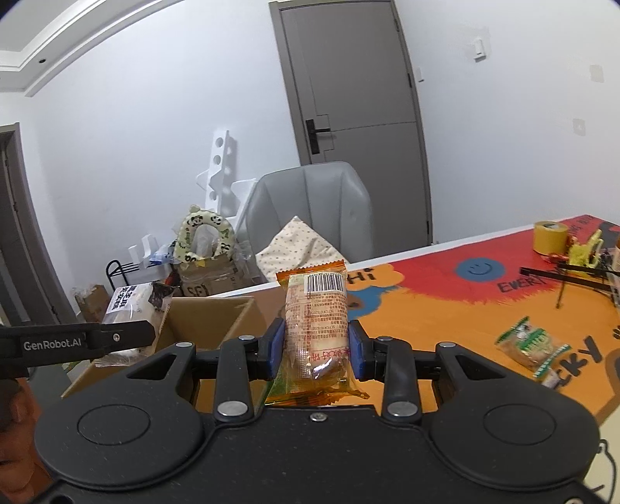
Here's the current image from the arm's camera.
distance camera to the table mat near (446, 310):
38.4 centimetres.
the table mat near (446, 310) to point (445, 40) straight line:
150.9 centimetres.
estimated 3D distance, point (179, 47) to point (371, 256):
192.0 centimetres.
camera depth of point (371, 256):
102.0 centimetres.
measured depth of point (445, 40):
111.6 centimetres.
